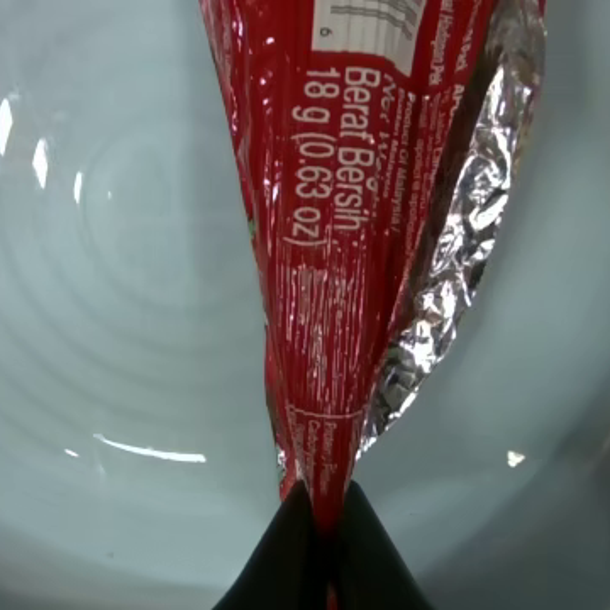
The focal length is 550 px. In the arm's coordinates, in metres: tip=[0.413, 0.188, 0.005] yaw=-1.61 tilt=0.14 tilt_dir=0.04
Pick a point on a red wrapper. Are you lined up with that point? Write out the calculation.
Red wrapper: at (343, 70)
Going straight down, the gripper lands at: (325, 477)
Error right in the image ≈ 0.002 m
Error up in the image ≈ 0.069 m
Image right, in the arm's axes = (cos(yaw), sin(yaw)) = (cos(-1.61), sin(-1.61)) = (-0.039, -0.999)
Image up, in the arm's axes = (-sin(yaw), cos(yaw)) = (0.999, -0.039)
Move = error right × image right + error up × image up = 0.002 × (-0.039, -0.999) + 0.069 × (0.999, -0.039) = (0.069, -0.005) m
Target = tip + move = (0.413, 0.188) + (0.069, -0.005) = (0.482, 0.183) m
Length of the move = √(0.069² + (-0.005)²) = 0.069 m
Lined up (within 0.02 m)? 0.069 ≥ 0.02, so no
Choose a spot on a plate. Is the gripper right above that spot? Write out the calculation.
Plate: at (31, 446)
Going straight down, the gripper lands at: (325, 477)
Error right in the image ≈ -0.054 m
Error up in the image ≈ 0.006 m
Image right, in the arm's axes = (cos(yaw), sin(yaw)) = (cos(-1.61), sin(-1.61)) = (-0.039, -0.999)
Image up, in the arm's axes = (-sin(yaw), cos(yaw)) = (0.999, -0.039)
Move = error right × image right + error up × image up = -0.054 × (-0.039, -0.999) + 0.006 × (0.999, -0.039) = (0.008, 0.054) m
Target = tip + move = (0.413, 0.188) + (0.008, 0.054) = (0.421, 0.242) m
Length of the move = √(0.008² + 0.054²) = 0.055 m
Lined up (within 0.02 m)? 0.055 ≥ 0.02, so no
